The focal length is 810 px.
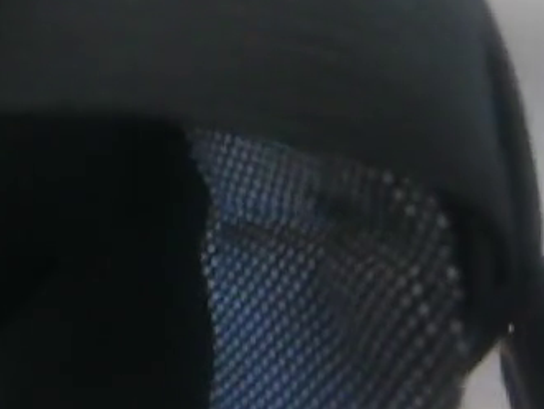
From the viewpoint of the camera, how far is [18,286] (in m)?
0.11

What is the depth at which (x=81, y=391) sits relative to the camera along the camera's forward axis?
108 mm

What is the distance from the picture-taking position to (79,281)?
111mm

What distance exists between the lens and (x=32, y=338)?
0.326ft

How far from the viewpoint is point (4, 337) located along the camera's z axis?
9.5 cm

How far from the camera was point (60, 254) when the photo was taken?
0.11 meters
